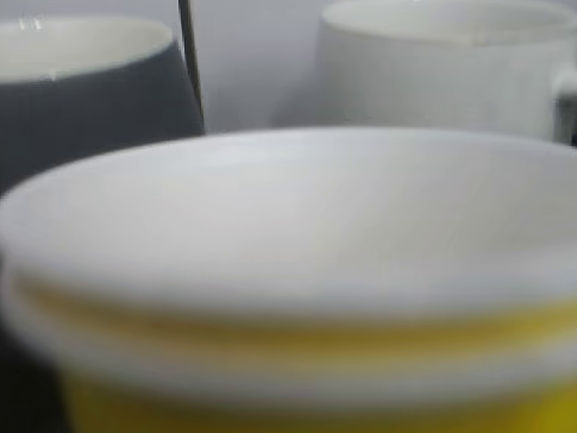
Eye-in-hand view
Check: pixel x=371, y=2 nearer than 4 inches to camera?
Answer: no
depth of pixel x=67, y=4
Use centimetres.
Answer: 22.3 centimetres
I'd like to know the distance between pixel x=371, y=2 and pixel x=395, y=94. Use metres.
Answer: 0.071 metres
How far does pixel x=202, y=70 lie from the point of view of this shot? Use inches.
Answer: 9.7 inches
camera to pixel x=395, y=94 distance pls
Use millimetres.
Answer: 159 millimetres
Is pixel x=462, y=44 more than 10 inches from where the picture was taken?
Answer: no
